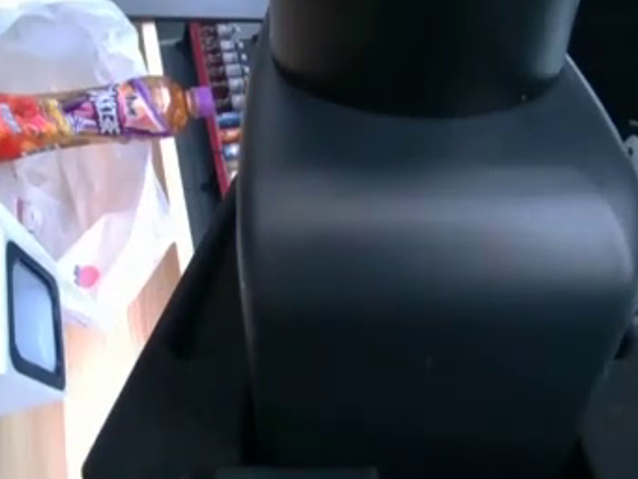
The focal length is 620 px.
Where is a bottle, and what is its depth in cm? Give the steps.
Pixel: (141, 107)
Endpoints: (90, 88), (95, 140)
Apparent size = sqrt((95 - 90)^2 + (140 - 88)^2) = 52 px
Actual size ≈ 5.0 cm
Depth = focal length * actual size / apparent size = 620 * 5.0 / 52 = 59.6 cm
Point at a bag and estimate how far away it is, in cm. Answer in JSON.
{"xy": [66, 216], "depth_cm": 71.8}
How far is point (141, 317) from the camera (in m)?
0.79
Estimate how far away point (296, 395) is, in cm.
6.5
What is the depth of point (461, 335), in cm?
6.1
